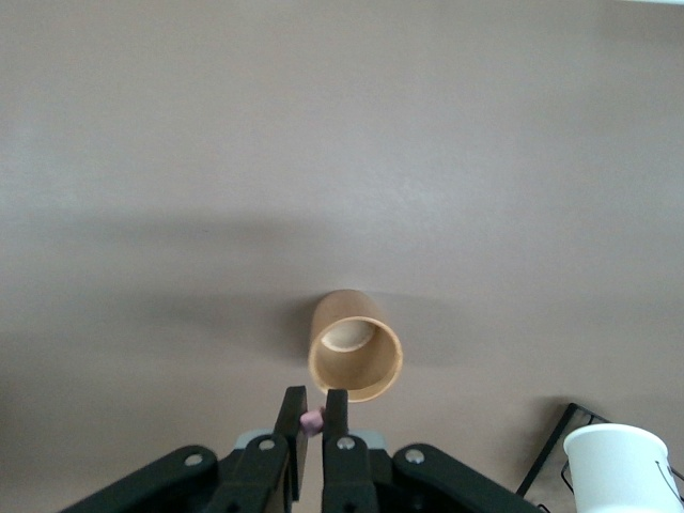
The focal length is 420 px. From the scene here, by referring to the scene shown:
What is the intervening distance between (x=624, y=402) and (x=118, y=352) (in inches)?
24.25

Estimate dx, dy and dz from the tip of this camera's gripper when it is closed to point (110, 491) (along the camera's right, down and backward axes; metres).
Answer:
(-0.045, -0.004, 0.067)

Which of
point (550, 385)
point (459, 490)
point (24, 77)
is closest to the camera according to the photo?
point (459, 490)

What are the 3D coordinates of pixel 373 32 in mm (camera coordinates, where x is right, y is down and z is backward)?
(31, -242, -441)

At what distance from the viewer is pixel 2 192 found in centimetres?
44.4

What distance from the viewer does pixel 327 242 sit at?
46.8cm

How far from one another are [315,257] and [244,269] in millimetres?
82

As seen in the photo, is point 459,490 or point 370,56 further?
point 370,56

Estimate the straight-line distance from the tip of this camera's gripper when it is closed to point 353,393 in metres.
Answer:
0.231

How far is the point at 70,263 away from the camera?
45.7 centimetres

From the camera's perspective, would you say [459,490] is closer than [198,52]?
Yes

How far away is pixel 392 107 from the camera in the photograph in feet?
1.485

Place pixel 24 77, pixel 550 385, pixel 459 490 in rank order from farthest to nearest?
1. pixel 550 385
2. pixel 24 77
3. pixel 459 490

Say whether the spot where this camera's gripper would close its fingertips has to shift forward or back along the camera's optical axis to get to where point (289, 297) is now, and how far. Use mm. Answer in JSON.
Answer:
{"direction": "forward", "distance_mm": 310}

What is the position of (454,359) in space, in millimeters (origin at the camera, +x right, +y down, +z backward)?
(131, 121, -493)

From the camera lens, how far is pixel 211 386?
48.3cm

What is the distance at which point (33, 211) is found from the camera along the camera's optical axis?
0.448 metres

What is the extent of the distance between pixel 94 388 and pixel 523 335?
509 millimetres

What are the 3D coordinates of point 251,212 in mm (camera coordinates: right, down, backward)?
(-103, -51, -460)

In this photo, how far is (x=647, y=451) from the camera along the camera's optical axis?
1.285 feet

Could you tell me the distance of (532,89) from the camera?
18.00 inches

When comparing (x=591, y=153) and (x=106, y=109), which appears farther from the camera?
(x=591, y=153)

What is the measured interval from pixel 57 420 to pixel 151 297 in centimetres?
18.8

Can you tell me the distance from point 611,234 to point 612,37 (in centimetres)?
21.9

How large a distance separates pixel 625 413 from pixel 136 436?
0.601m

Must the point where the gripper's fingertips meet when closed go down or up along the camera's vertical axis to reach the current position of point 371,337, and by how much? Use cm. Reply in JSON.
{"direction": "down", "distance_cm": 3.0}

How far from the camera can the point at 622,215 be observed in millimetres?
481
